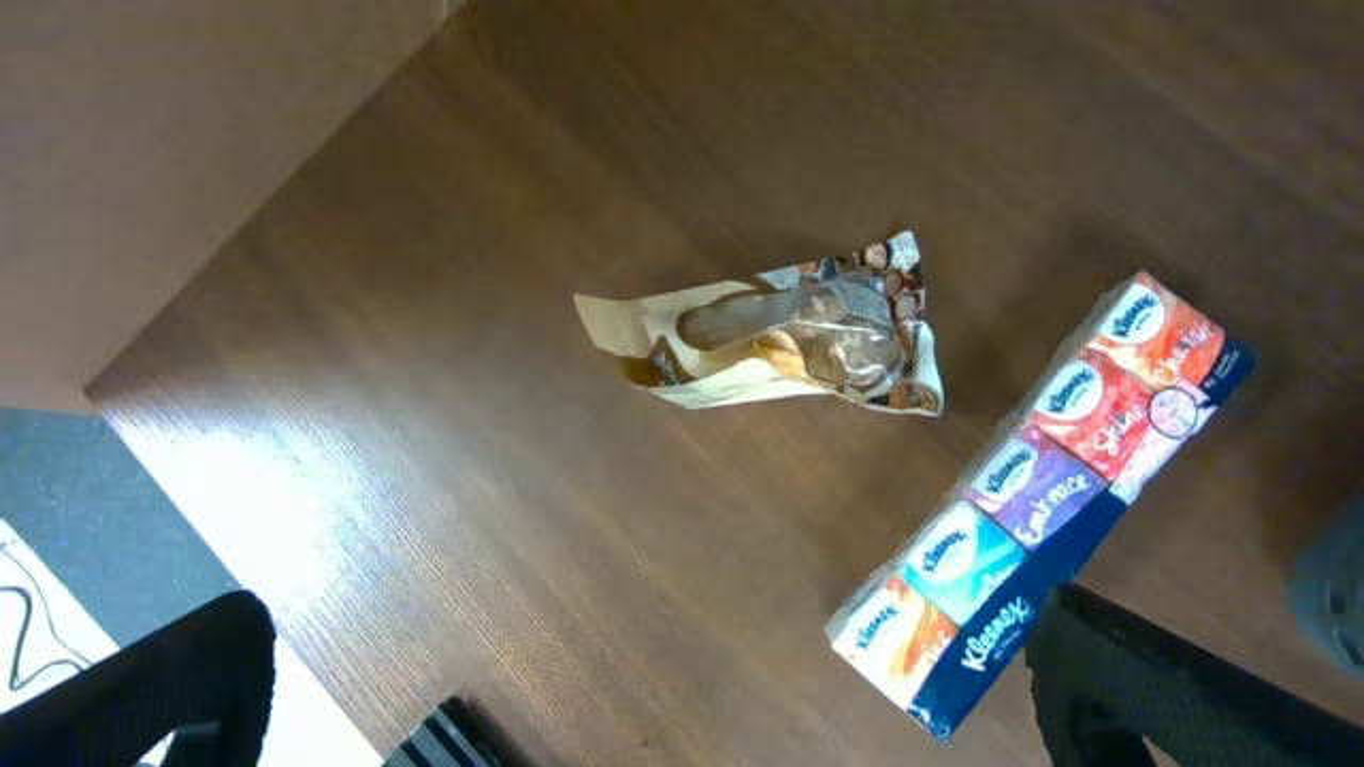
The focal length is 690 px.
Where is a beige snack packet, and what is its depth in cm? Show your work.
Position in the image: (813, 329)
Edge pixels: (627, 379), (926, 322)
Span in the image = √((926 − 627)² + (379 − 322)²) = 304 px
Physical span ≈ 17.7 cm
Distance from the camera = focal length × physical span / span in the image = 690 × 17.7 / 304 = 40.2 cm
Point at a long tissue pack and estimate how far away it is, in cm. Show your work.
Position in the image: (930, 627)
Edge pixels: (880, 689), (1193, 309)
Span in the image = √((1193 − 880)² + (689 − 309)²) = 492 px
Physical span ≈ 26.2 cm
Distance from the camera = focal length × physical span / span in the image = 690 × 26.2 / 492 = 36.7 cm
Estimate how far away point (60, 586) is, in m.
1.40
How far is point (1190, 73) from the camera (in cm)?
44.7
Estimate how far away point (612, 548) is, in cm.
44.2
